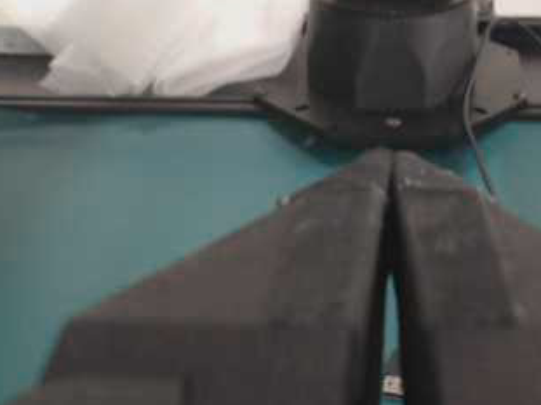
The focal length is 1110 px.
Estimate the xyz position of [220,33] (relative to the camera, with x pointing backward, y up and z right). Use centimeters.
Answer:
(-91.7, 14.0, -4.2)

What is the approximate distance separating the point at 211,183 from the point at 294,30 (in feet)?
0.771

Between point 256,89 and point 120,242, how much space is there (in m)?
0.232

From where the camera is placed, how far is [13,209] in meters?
0.715

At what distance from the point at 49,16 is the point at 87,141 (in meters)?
0.204

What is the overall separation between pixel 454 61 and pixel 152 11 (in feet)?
0.861

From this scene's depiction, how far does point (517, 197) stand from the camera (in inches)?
27.45

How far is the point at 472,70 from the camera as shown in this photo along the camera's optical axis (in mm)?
842

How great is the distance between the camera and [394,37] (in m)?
0.785

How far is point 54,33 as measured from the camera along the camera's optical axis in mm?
934

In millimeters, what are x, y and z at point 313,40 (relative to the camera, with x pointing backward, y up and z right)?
(-836, 123, 33)

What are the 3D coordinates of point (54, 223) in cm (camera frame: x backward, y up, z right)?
(-69.9, -1.2, -13.3)

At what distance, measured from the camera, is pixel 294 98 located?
0.834 m

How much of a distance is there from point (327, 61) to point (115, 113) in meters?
0.161

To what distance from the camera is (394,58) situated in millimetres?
793

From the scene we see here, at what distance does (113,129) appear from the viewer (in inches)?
31.45

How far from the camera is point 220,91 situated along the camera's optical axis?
2.860ft

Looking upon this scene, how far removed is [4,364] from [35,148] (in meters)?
0.241
